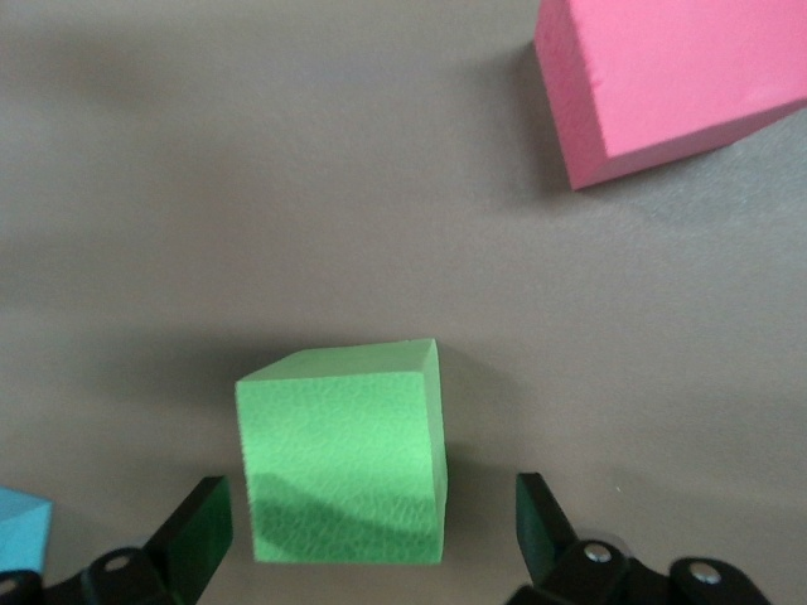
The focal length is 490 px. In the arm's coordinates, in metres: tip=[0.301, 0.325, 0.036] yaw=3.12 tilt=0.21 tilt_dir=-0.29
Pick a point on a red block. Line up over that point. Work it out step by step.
Red block: at (670, 83)
Spot straight below the gripper: (374, 481)
Offset right in the picture ≈ 0.084 m
Offset up in the picture ≈ 0.117 m
Picture right, in the arm's axes = (cos(yaw), sin(yaw)) = (cos(3.12), sin(3.12)) = (-1.000, 0.022)
Picture up, in the arm's axes = (-sin(yaw), cos(yaw)) = (-0.022, -1.000)
Move = offset right × picture right + offset up × picture up = 0.084 × (-1.000, 0.022) + 0.117 × (-0.022, -1.000) = (-0.087, -0.115) m
Goal = tip + move = (0.301, 0.325) + (-0.087, -0.115) = (0.214, 0.210) m
Length of the move = √((-0.087)² + (-0.115)²) = 0.144 m
Lined up to begin with (within 0.02 m)? 0.144 ≥ 0.02, so no
